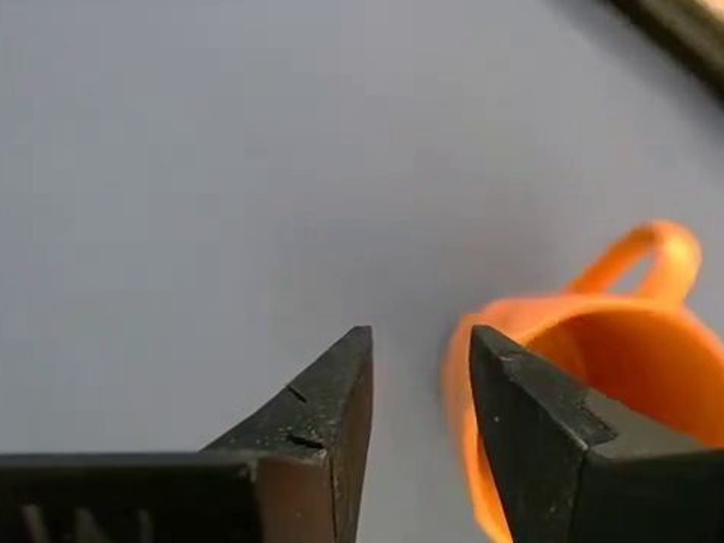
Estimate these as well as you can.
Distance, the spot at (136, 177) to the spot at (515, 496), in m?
Somewhere around 0.22 metres.
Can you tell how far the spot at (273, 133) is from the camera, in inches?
It's roughly 9 inches from the lens.
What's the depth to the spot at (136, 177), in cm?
Its depth is about 24 centimetres.
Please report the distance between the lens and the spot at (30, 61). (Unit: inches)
I'd say 9 inches.
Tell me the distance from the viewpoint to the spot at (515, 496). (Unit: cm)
8 centimetres.
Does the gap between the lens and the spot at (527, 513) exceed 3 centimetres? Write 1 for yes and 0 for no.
1
